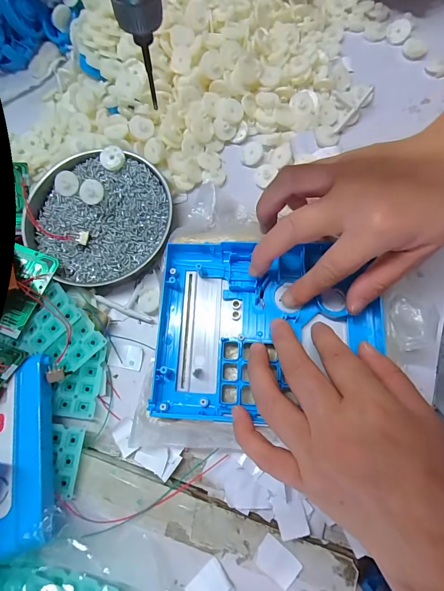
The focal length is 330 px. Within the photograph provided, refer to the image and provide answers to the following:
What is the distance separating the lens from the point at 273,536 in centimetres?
22.9

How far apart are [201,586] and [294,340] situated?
0.598 feet

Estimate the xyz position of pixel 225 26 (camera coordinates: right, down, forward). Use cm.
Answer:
(0.4, -26.6, 32.2)

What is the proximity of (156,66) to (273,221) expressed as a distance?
0.699 ft

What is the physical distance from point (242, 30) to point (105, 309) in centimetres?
30.3

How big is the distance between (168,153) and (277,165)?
106 millimetres

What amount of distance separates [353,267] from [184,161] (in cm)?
20.0

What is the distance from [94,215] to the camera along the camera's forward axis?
0.314 meters

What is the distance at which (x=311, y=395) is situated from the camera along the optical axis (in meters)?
0.189

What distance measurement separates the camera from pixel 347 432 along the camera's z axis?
17.4cm

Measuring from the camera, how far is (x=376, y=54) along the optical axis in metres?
0.349

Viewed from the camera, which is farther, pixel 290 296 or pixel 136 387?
pixel 136 387

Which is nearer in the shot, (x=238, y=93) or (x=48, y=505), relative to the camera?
(x=48, y=505)

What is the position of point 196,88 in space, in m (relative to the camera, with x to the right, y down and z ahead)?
(-0.024, -0.201, 0.315)

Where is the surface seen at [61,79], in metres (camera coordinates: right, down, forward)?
(-0.173, -0.232, 0.351)

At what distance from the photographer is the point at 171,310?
10.25 inches

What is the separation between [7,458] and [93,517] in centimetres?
7.7

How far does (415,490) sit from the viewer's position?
0.530ft

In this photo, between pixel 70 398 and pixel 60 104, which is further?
pixel 60 104

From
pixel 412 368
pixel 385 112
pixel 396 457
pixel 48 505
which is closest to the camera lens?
pixel 396 457

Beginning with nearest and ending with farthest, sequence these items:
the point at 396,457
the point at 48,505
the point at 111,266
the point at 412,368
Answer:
1. the point at 396,457
2. the point at 48,505
3. the point at 412,368
4. the point at 111,266

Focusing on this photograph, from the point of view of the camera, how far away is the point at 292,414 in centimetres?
19.1

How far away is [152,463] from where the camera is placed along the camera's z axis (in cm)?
25.5
